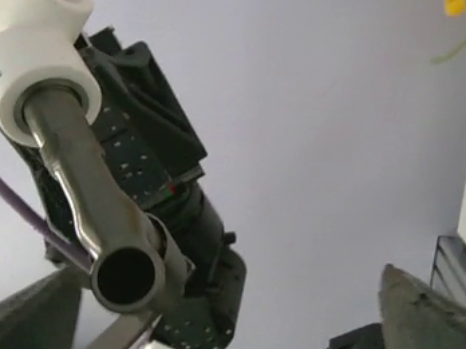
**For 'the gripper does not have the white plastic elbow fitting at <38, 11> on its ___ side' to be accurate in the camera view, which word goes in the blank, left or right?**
Right.

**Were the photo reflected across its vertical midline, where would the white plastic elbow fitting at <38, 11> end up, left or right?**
Right.

